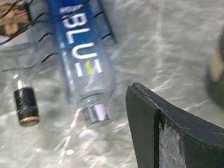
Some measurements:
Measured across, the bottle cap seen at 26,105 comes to 2.7 centimetres.
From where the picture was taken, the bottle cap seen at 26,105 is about 37.1 centimetres away.
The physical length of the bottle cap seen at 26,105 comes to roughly 5.0 centimetres.
